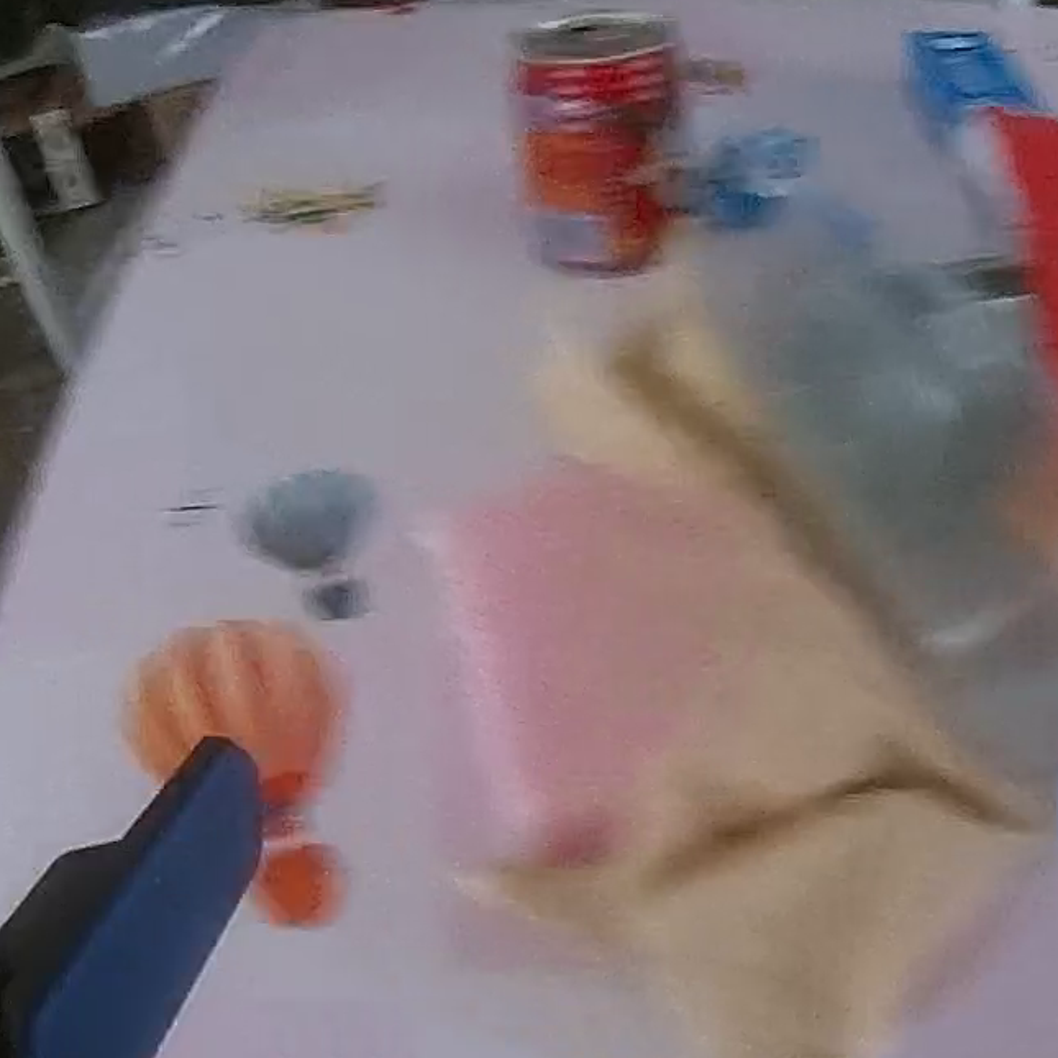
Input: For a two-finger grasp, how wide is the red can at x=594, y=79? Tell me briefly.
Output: For the red can at x=594, y=79, the width is 0.058 m.
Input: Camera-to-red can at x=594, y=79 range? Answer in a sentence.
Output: The z-distance from the camera to the red can at x=594, y=79 is 0.336 m.
